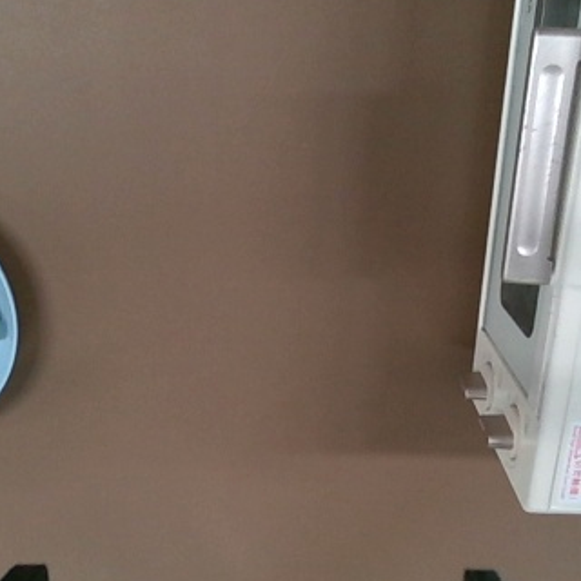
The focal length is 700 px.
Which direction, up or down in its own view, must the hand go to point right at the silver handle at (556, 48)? up
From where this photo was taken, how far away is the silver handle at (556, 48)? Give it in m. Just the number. 0.352
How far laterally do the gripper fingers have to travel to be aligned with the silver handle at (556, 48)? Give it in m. right: 0.132
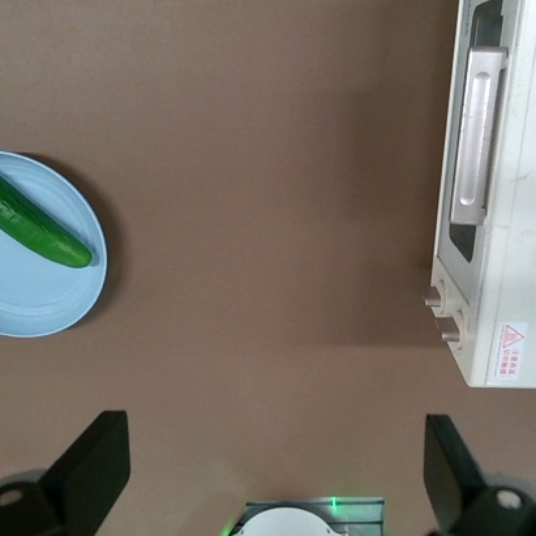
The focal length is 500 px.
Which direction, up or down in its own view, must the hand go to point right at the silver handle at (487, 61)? up
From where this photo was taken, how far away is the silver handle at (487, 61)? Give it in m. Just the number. 0.363
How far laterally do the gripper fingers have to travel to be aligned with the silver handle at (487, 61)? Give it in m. right: 0.131
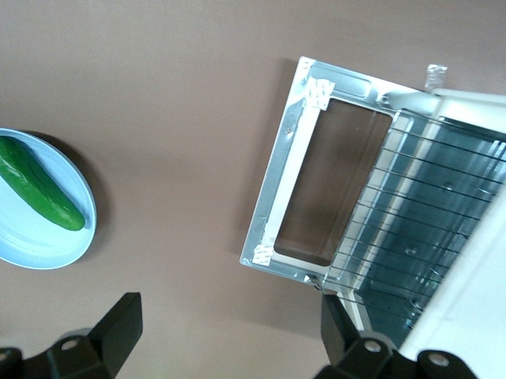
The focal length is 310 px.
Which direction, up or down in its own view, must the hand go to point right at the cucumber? up
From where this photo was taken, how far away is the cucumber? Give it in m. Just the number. 0.414
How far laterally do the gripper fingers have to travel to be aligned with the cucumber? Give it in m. left: 0.314
